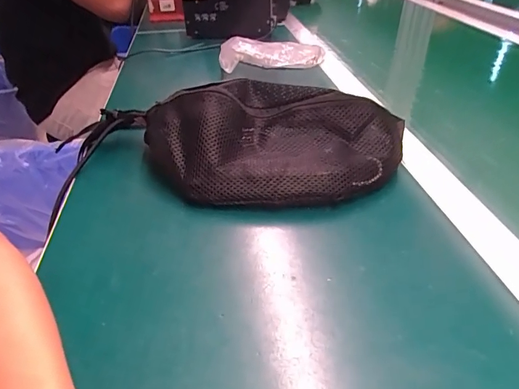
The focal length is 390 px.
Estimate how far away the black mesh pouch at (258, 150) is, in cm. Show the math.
Edges: (144, 139), (402, 147)
Real span ≈ 25.7 cm
Span in pixels = √((402 - 144)² + (147 - 139)²) = 258 px
Distance from the camera = focal length · real span / span in pixels = 390 · 25.7 / 258 = 38.8 cm
